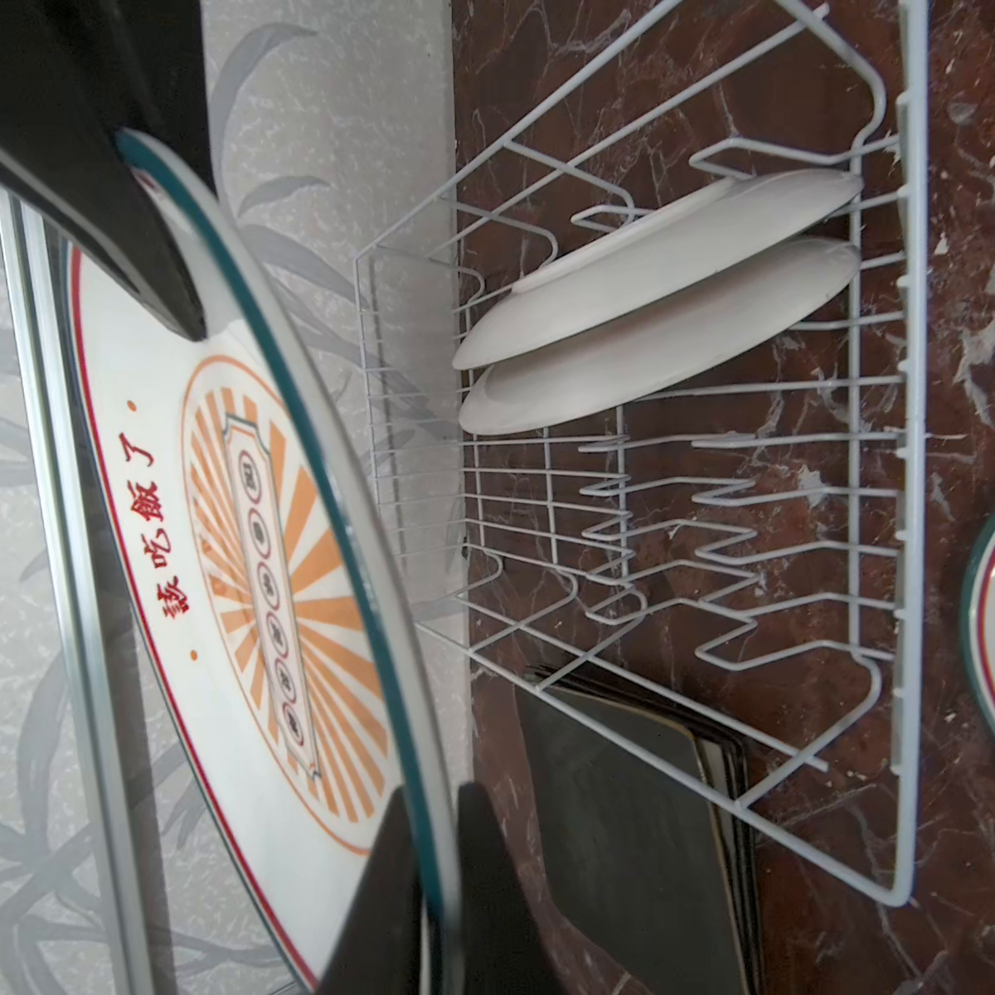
Is the round white ceramic plate at (663, 343) farther from the camera than the dish rack at (652, 523), or is it the other way around? Answer: the dish rack
For a two-finger grasp, how wide is the round white ceramic plate at (663, 343)? I need it in centimetres. Answer: 2.9 cm
Not the pixel distance, the real one: how far is the round white ceramic plate at (663, 343) from the dish rack at (652, 523)? I need it in centimetres. Answer: 22.5 cm
